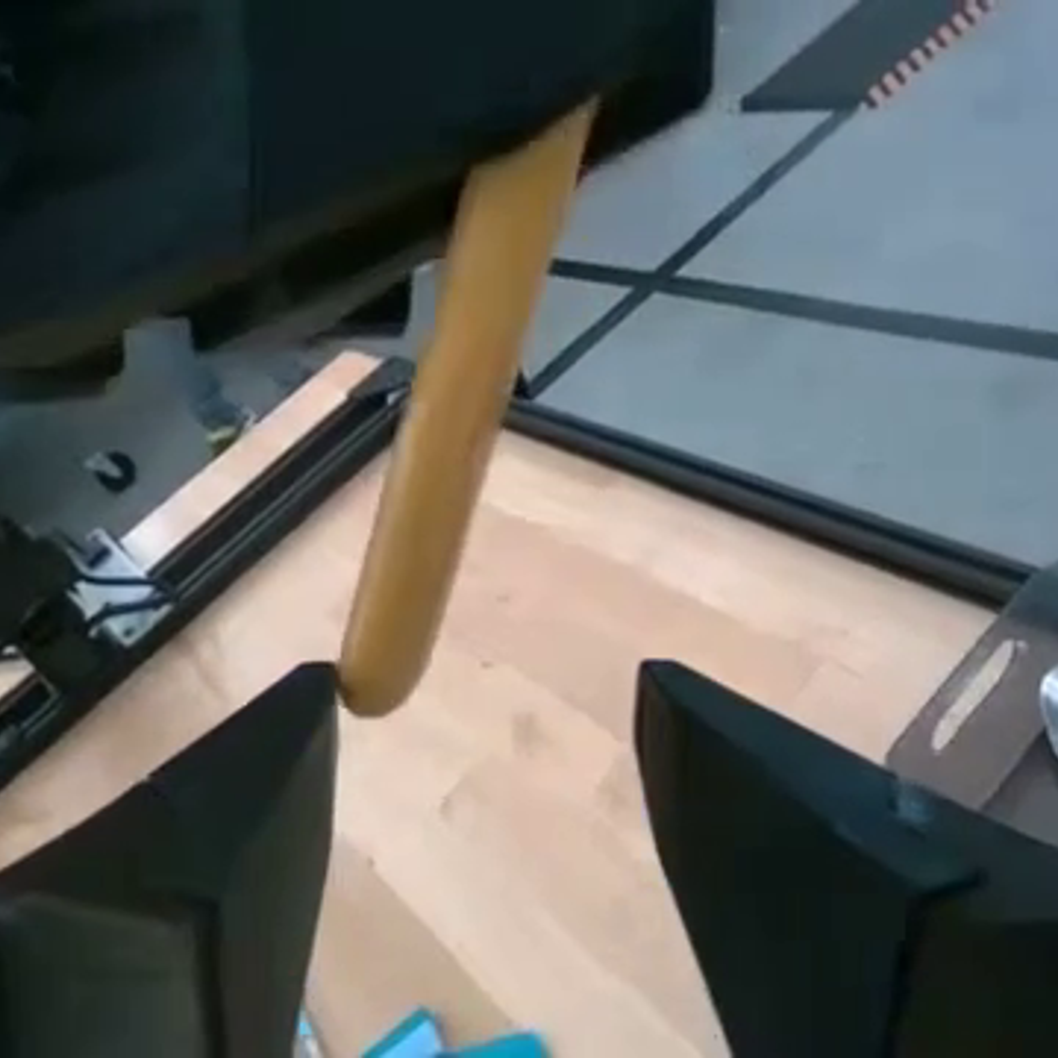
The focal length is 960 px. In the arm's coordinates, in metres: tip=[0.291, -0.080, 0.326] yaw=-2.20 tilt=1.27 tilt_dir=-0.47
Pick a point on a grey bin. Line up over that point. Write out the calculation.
Grey bin: at (1053, 636)
Where the gripper would land: (484, 699)
Error right in the image: about 0.144 m
Error up in the image: about 0.202 m
Image right, in the arm's axes = (cos(yaw), sin(yaw)) = (cos(-2.20), sin(-2.20)) = (-0.589, -0.808)
Image up, in the arm's axes = (-sin(yaw), cos(yaw)) = (0.808, -0.589)
Move = error right * image right + error up * image up = 0.144 * (-0.589, -0.808) + 0.202 * (0.808, -0.589) = (0.078, -0.235) m
Goal = tip + move = (0.291, -0.080) + (0.078, -0.235) = (0.369, -0.315) m
Distance to move = sqrt(0.078^2 + (-0.235)^2) = 0.248 m
Lined up before the move (within 0.02 m)? 0.248 >= 0.02, so no
